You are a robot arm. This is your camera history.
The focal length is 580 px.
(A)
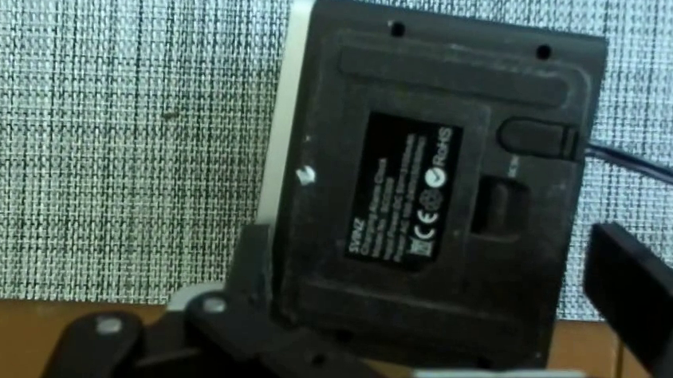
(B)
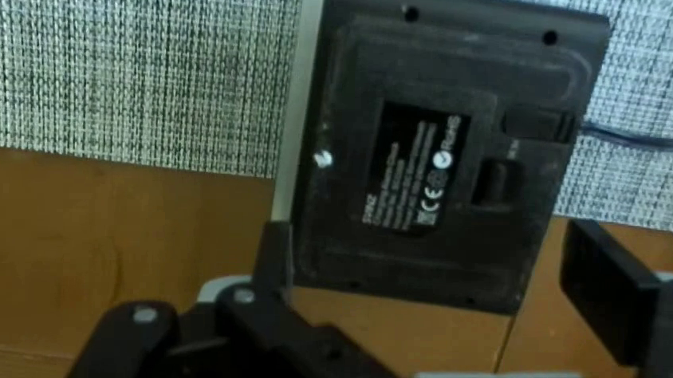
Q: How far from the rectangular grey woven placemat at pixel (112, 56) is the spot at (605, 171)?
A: It comes to 0.199 metres.
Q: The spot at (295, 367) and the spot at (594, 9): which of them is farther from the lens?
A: I'd go with the spot at (594, 9).
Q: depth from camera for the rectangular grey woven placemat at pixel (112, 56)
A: Roughly 0.213 metres.
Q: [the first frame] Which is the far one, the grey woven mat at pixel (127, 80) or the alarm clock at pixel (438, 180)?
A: The grey woven mat is the more distant one.
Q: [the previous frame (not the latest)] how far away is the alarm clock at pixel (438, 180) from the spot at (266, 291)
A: Roughly 0.052 metres.
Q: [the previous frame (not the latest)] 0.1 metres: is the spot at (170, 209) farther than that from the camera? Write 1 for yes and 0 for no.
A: 1
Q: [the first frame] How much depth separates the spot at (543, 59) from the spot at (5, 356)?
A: Something like 0.063 metres.
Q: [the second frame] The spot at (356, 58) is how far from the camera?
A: 0.149 metres.
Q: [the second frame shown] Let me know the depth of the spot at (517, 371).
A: Maybe 0.285 metres.
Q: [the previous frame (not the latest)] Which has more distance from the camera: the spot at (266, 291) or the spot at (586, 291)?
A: Farther: the spot at (586, 291)
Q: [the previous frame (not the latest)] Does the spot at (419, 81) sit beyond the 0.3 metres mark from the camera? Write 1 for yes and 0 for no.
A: 0
